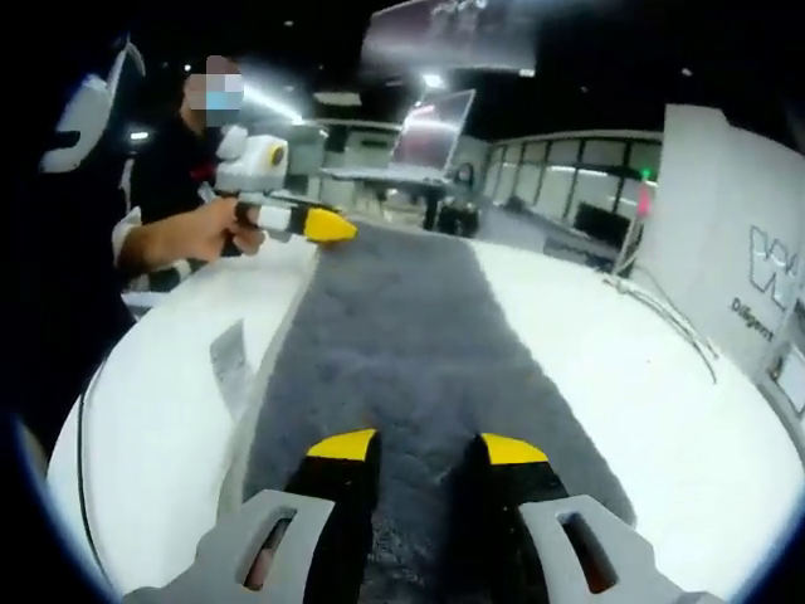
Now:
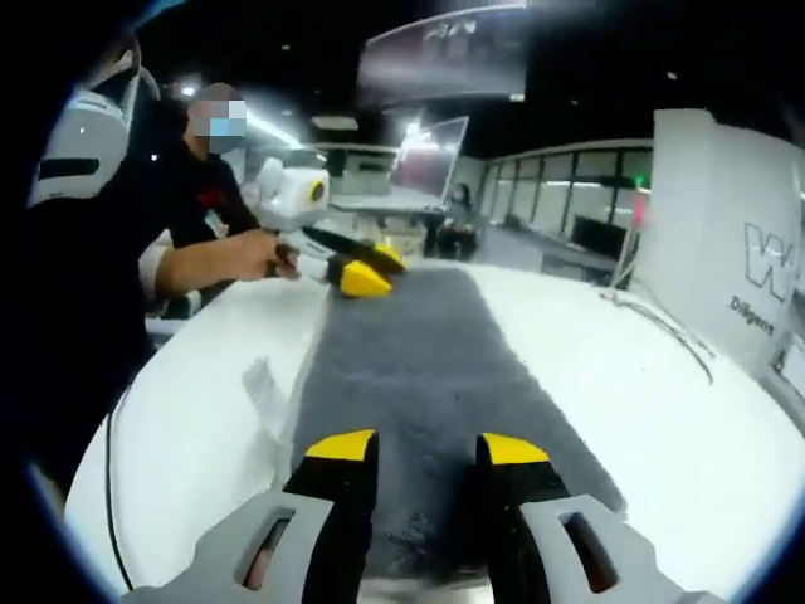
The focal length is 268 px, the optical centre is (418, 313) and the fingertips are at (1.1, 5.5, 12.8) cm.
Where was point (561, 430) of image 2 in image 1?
[566, 425]
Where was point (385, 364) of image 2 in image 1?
[371, 343]
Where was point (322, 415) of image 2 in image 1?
[298, 399]
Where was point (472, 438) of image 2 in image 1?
[469, 434]
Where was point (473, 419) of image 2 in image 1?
[470, 408]
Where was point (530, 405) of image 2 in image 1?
[532, 394]
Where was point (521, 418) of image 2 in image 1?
[522, 408]
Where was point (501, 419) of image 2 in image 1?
[499, 409]
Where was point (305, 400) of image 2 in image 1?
[276, 381]
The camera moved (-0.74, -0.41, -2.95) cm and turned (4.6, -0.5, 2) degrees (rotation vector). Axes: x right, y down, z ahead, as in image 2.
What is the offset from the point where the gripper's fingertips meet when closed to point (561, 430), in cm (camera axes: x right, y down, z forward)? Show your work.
Same point in image 1: (566, 425)
Lens distortion: too large to triangulate
Depth by eye ≈ 14.6 cm
Right of the camera ≈ 9.4 cm
Down from the camera ≈ 7.7 cm
From the fingertips = (right, down, depth) − fingertips = (9.4, 7.7, 14.6) − (1.1, 5.5, 12.8) = (8.3, 2.2, 1.8) cm
Between the fingers? no
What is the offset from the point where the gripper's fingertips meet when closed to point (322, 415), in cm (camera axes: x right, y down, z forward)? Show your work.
Same point in image 1: (298, 399)
Lens distortion: too large to triangulate
Depth by eye ≈ 13.8 cm
Right of the camera ≈ -5.5 cm
Down from the camera ≈ 5.8 cm
From the fingertips = (right, down, depth) − fingertips = (-5.5, 5.8, 13.8) − (1.1, 5.5, 12.8) = (-6.6, 0.3, 1.0) cm
Between the fingers? no
